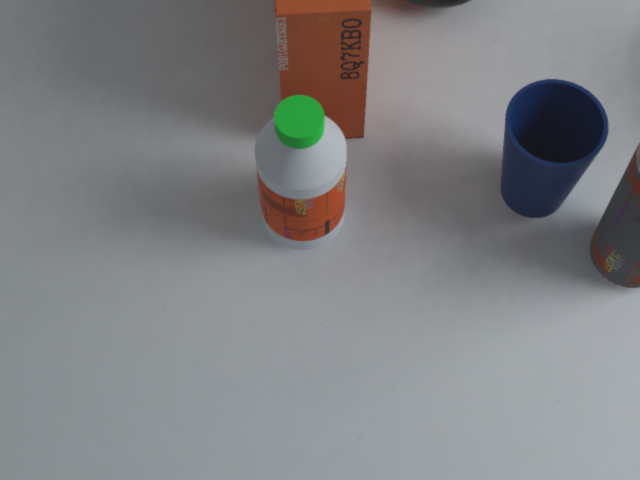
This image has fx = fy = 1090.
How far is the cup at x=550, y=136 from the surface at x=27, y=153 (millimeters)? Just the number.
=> 372
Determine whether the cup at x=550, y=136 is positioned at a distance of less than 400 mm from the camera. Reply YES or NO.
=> NO
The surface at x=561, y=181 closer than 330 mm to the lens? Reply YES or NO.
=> NO
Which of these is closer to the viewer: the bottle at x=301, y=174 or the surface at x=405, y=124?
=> bottle at x=301, y=174
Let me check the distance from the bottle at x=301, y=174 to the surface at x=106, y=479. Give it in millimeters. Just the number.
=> 227
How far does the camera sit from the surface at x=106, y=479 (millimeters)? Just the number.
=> 687
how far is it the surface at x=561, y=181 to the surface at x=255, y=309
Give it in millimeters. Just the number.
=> 218
